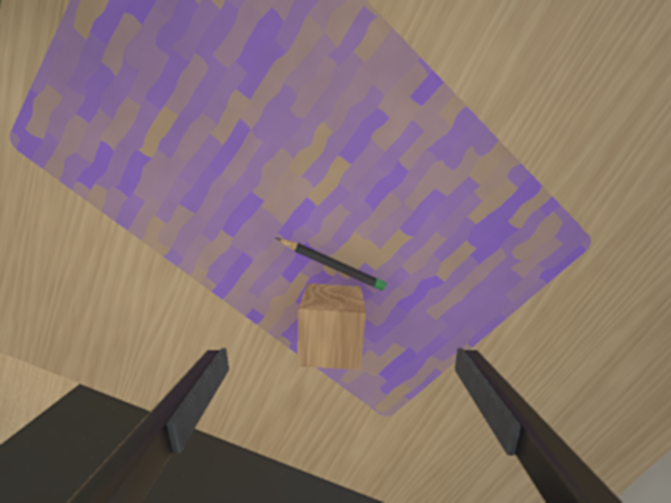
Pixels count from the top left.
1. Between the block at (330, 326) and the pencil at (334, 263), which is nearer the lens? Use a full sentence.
Of the pencil at (334, 263) and the block at (330, 326), the camera is closer to the block.
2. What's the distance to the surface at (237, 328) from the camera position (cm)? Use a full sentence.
The surface at (237, 328) is at a depth of 25.1 centimetres.
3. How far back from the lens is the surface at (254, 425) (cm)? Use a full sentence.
The surface at (254, 425) has a depth from the camera of 28.3 centimetres.
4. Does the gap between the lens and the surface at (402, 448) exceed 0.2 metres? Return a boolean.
True
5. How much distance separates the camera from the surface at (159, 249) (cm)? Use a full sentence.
The distance between the lens and the surface at (159, 249) is 23.1 centimetres.
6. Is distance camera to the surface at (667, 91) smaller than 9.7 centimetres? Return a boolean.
False
